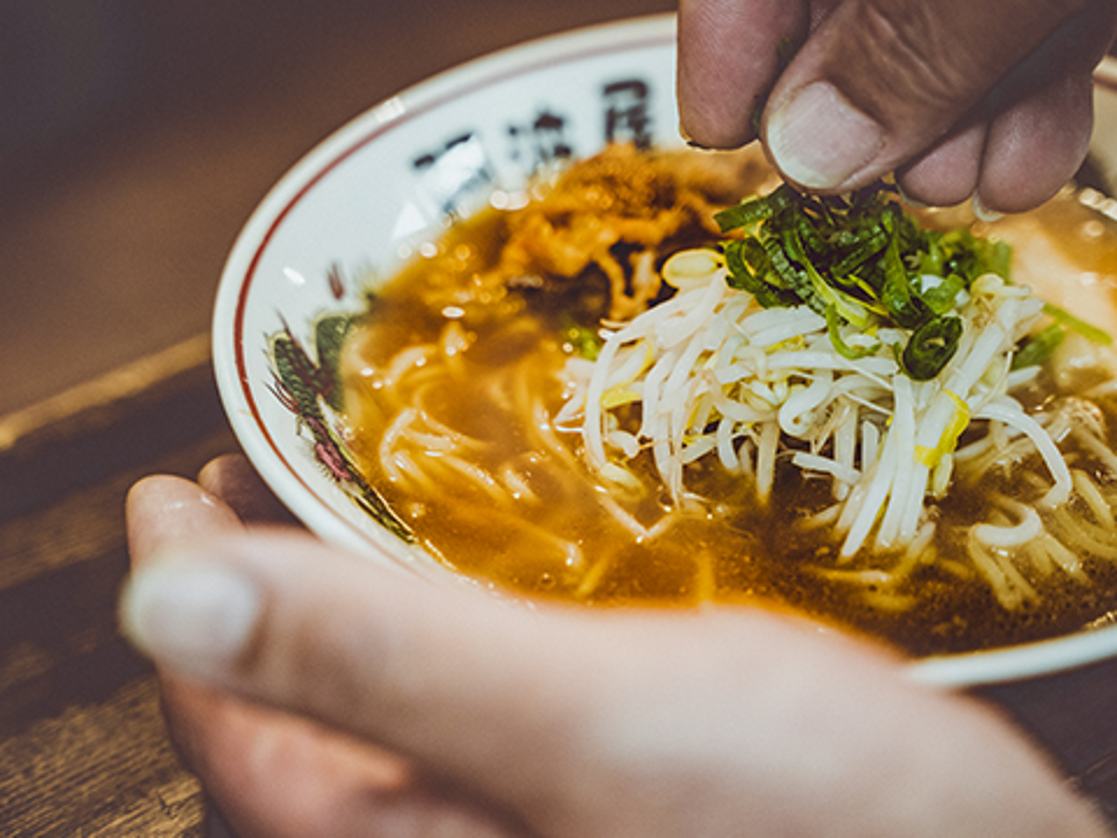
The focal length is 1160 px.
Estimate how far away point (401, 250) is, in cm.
23.3
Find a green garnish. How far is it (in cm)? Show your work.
Position in the image: (859, 268)
Edges: (715, 219), (1008, 280)
Size in pixels = √((1008 − 715)² + (280 − 219)²) = 299 px
Real size ≈ 5.0 cm
Depth = focal length × real size / size in pixels = 1160 × 5.0 / 299 = 19.4 cm
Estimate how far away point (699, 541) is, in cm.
19.0
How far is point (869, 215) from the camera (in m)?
0.194
